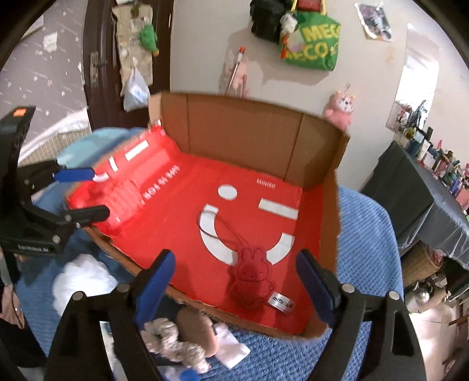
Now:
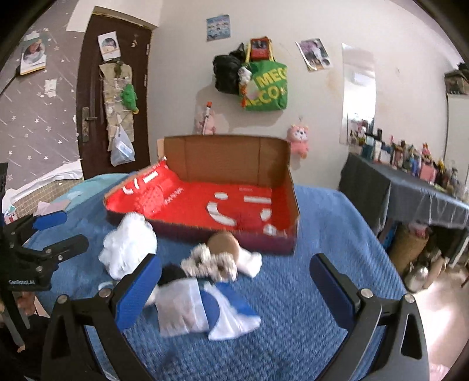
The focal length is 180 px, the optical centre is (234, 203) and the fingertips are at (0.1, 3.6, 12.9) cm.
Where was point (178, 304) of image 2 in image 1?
out of view
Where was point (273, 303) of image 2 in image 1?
out of view
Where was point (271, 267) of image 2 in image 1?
[261, 354]
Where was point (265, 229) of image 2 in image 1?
[271, 300]
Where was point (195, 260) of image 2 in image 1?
[155, 336]
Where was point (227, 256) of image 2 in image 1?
[197, 350]
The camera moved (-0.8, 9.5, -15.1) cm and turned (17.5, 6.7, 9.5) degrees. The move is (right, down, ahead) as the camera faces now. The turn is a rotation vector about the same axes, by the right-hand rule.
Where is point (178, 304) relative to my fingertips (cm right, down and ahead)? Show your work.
In image 1: out of view, so can't triangulate
Depth ≈ 15.9 cm
Right of the camera ≈ -5.8 cm
Down from the camera ≈ 10.4 cm
Offset = (right, down, depth) − fingertips = (-5.8, 10.4, 15.9) − (0.1, 3.6, 12.9) = (-5.9, 6.8, 3.0) cm
Between the fingers? no
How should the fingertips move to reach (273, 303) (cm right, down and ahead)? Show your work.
In image 1: out of view, so can't triangulate
Depth ≈ 18.5 cm
Right of the camera ≈ 4.5 cm
Down from the camera ≈ 11.8 cm
Offset = (right, down, depth) − fingertips = (4.5, 11.8, 18.5) − (0.1, 3.6, 12.9) = (4.4, 8.2, 5.6) cm
Between the fingers? no
